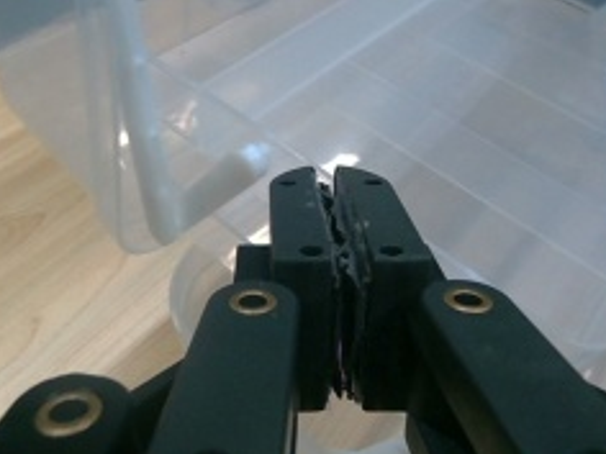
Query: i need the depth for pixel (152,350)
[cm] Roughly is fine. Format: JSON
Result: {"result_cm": 31}
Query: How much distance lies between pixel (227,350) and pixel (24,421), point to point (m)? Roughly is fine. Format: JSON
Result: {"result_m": 0.02}
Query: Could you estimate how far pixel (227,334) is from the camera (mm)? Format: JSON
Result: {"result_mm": 69}
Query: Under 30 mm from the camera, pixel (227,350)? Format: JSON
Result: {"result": false}
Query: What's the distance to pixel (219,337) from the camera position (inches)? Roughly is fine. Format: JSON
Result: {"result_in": 3}
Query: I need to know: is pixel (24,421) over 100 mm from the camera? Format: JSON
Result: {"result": false}
